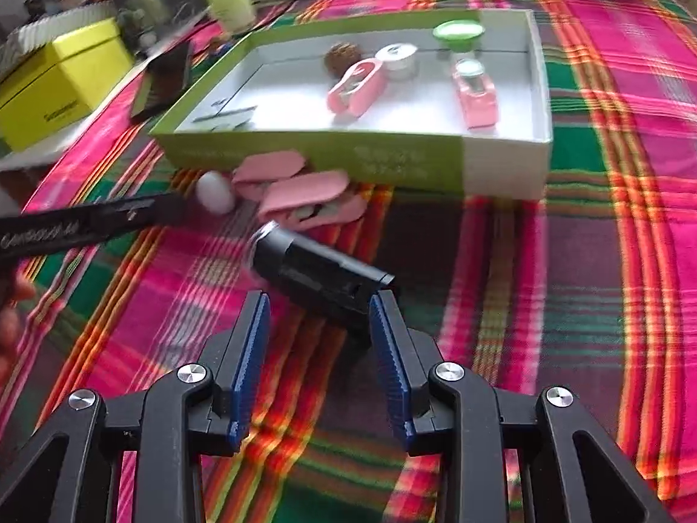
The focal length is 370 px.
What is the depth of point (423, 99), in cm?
22.3
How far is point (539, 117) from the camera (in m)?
0.153
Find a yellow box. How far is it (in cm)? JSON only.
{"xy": [57, 87], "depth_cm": 43.2}
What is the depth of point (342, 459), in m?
0.110
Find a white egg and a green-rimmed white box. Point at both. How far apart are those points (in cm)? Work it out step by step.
White egg: at (215, 194), depth ≈ 20.0 cm
Green-rimmed white box: at (414, 139), depth ≈ 15.3 cm
Offset across the image ≈ 9.9 cm
Depth offset = 20.0 − 15.3 = 4.7 cm
Total distance = √(offset across the image² + depth offset²) = √(9.9² + 4.7²) = 11.0 cm
